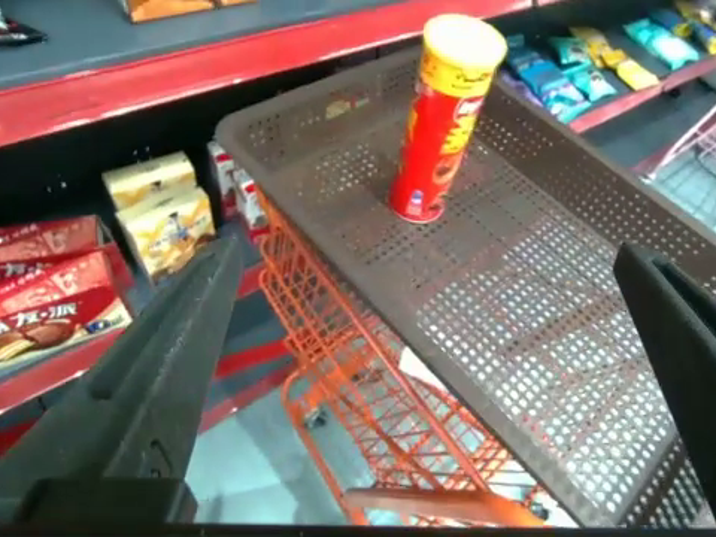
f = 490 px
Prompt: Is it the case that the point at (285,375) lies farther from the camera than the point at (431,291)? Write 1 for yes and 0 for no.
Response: 1

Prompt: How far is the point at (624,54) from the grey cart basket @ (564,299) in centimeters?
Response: Best guess: 104.3 cm.

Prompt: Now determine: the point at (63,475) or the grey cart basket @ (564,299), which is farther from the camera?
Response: The farther one is the grey cart basket @ (564,299).

